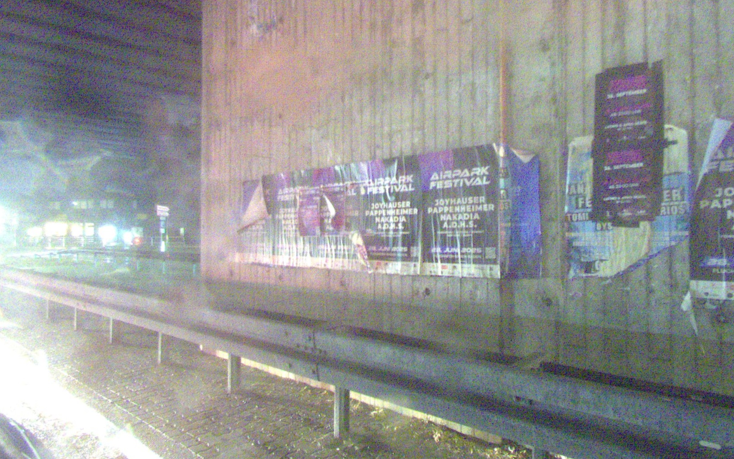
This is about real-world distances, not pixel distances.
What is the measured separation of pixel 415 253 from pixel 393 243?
0.70 ft

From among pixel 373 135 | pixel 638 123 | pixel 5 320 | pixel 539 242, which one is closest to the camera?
pixel 638 123

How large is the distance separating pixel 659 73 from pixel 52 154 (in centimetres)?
2337

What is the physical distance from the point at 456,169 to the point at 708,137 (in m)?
1.35

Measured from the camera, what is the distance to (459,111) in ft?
9.60

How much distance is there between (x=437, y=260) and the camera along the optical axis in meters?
3.02

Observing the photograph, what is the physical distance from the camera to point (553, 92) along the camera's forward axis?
2.57m

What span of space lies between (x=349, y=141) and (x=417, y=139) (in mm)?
656

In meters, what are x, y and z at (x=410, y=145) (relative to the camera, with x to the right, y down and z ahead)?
(0.32, -0.58, 3.17)

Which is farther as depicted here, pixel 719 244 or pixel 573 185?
pixel 573 185

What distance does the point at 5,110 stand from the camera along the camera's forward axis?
43.0ft

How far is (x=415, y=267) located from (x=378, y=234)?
1.37 ft

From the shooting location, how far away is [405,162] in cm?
319

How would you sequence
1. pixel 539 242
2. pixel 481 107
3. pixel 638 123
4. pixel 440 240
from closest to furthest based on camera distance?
pixel 638 123, pixel 539 242, pixel 481 107, pixel 440 240

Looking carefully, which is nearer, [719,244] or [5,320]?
[719,244]

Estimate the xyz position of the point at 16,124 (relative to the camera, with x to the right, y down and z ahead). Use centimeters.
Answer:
(-1147, -333, 1485)

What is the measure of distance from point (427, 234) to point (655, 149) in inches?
57.1

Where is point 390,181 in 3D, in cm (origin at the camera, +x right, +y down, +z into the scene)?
(18, -35, 330)

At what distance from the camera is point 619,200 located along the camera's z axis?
2.30 m

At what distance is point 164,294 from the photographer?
1024cm

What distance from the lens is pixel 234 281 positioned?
15.3ft

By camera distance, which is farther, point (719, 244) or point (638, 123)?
point (638, 123)

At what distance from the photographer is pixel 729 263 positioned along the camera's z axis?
6.51ft
